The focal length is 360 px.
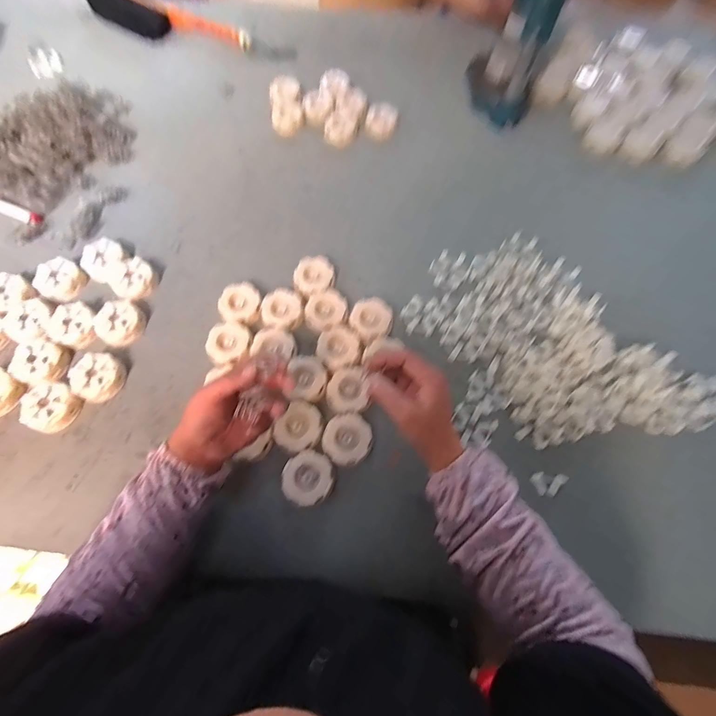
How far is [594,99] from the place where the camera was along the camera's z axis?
2.329ft

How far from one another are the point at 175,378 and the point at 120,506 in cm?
18.1

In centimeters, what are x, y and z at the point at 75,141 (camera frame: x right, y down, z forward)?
(-49.6, -38.0, 63.3)

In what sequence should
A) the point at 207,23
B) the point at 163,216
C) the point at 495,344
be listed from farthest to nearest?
1. the point at 207,23
2. the point at 163,216
3. the point at 495,344

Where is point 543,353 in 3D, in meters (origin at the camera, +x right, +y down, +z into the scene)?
(0.258, -0.006, 0.503)

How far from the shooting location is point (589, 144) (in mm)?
679

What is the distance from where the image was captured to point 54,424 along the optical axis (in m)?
0.468

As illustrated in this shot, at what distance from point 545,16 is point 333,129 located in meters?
0.368

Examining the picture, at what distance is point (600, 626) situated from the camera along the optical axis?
1.067 ft

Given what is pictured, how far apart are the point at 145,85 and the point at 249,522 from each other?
0.905 metres

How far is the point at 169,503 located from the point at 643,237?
0.763 metres

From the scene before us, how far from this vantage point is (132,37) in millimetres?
819

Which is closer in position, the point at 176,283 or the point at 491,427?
the point at 491,427

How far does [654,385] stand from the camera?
47.0cm

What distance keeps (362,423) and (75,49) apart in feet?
3.433

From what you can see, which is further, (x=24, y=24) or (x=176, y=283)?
(x=24, y=24)

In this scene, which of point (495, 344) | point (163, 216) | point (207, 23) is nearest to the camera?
point (495, 344)

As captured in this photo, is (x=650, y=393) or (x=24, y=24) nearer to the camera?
(x=650, y=393)

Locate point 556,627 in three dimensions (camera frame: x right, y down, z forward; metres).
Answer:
(0.181, 0.246, 0.332)

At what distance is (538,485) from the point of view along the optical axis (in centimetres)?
45.0

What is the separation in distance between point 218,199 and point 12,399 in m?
0.423

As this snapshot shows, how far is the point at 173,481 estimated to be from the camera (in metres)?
0.376

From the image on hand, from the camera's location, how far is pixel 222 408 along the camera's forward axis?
0.377m
